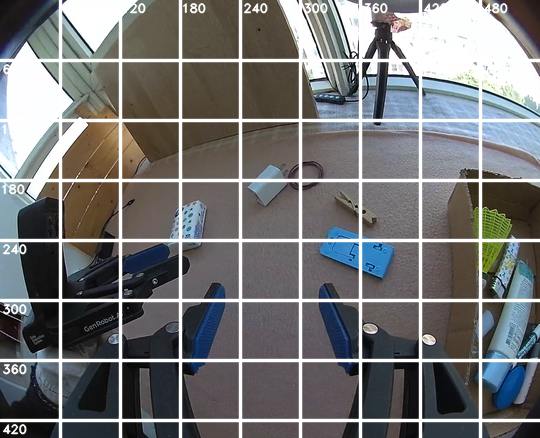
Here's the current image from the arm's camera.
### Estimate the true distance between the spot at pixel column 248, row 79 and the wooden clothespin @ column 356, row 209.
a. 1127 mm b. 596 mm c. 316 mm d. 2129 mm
c

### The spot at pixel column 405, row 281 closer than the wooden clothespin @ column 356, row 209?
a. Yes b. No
a

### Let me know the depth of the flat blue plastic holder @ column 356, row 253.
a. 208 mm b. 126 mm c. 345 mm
a

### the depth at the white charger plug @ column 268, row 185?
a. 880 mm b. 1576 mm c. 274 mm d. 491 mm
c

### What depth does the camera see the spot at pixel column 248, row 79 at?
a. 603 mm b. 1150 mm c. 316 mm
c

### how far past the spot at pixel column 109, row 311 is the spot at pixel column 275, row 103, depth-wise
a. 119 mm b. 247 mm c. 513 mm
b

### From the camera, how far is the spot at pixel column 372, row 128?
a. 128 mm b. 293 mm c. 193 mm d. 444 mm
b

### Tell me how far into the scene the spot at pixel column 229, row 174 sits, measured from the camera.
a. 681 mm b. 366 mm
b

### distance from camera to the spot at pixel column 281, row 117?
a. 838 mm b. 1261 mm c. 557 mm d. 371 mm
d

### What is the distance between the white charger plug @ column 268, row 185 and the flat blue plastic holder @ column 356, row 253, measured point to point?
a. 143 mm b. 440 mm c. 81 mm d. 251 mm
a

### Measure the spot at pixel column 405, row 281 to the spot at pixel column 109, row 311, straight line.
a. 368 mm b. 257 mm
b

